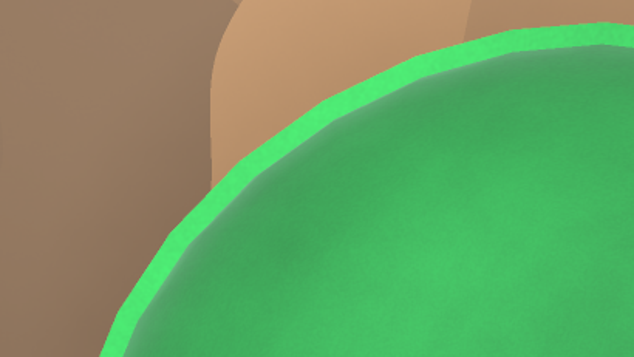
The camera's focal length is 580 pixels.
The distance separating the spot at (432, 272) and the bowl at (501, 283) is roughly 2 centimetres.
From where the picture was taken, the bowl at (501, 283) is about 14 centimetres away.
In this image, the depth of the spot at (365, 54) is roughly 13 centimetres.
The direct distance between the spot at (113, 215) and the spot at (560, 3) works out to 11 centimetres.
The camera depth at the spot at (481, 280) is 14 centimetres.
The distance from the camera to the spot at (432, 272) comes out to 14 centimetres.
